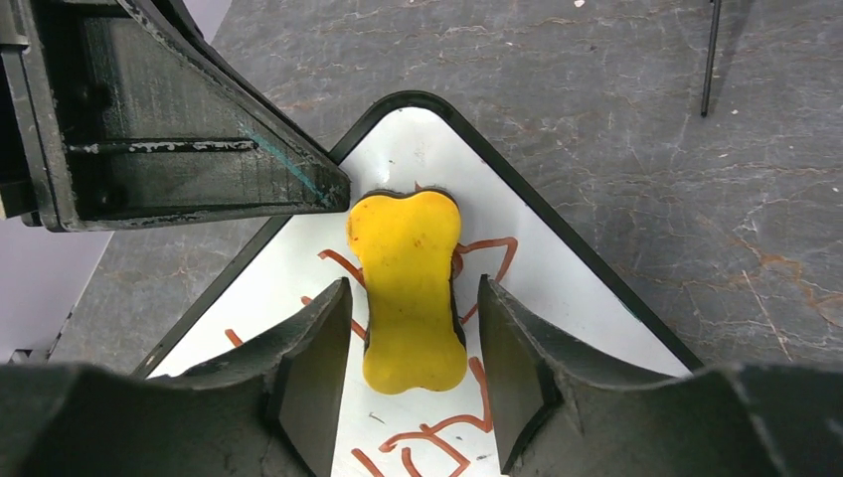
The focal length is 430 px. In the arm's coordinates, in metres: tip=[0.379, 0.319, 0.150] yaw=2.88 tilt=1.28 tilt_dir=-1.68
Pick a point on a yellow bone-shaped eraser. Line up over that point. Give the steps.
Yellow bone-shaped eraser: at (408, 289)
Where the gripper would land: (414, 288)
Gap right in the picture ≈ 0.002 m
Gap up in the picture ≈ -0.003 m
Picture right, in the arm's axes = (cos(yaw), sin(yaw)) = (cos(2.88), sin(2.88)) = (-0.966, 0.259)
Picture up, in the arm's axes = (-sin(yaw), cos(yaw)) = (-0.259, -0.966)
Move = gap right × picture right + gap up × picture up = 0.002 × (-0.966, 0.259) + (-0.003) × (-0.259, -0.966) = (-0.001, 0.003) m
New position = tip + move = (0.379, 0.319) + (-0.001, 0.003) = (0.378, 0.322) m
Length of the move = √((-0.001)² + 0.003²) = 0.003 m
Already lined up (within 0.02 m)? 0.003 < 0.02, so yes
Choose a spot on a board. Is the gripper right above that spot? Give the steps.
Board: at (557, 268)
Where the gripper would land: (414, 288)
Gap right in the picture ≈ 0.044 m
Gap up in the picture ≈ 0.010 m
Picture right, in the arm's axes = (cos(yaw), sin(yaw)) = (cos(2.88), sin(2.88)) = (-0.966, 0.259)
Picture up, in the arm's axes = (-sin(yaw), cos(yaw)) = (-0.259, -0.966)
Move = gap right × picture right + gap up × picture up = 0.044 × (-0.966, 0.259) + 0.010 × (-0.259, -0.966) = (-0.045, 0.002) m
New position = tip + move = (0.379, 0.319) + (-0.045, 0.002) = (0.334, 0.321) m
Length of the move = √((-0.045)² + 0.002²) = 0.045 m
Lined up (within 0.02 m)? 0.045 ≥ 0.02, so no
